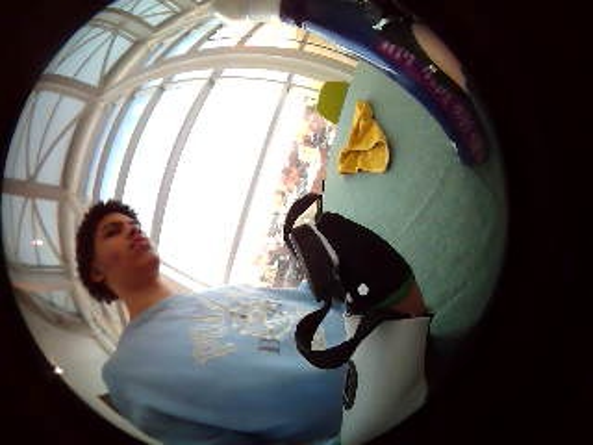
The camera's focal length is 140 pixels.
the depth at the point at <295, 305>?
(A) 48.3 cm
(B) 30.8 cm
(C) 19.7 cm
B
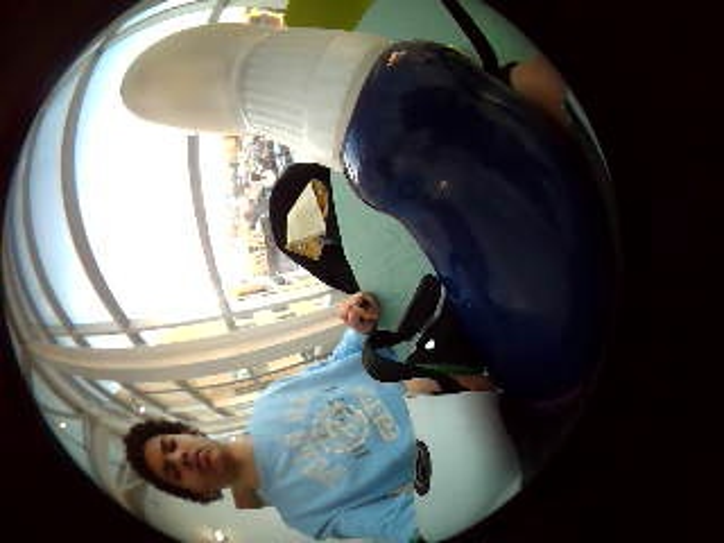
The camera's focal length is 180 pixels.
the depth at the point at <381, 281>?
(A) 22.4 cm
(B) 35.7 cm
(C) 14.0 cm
B
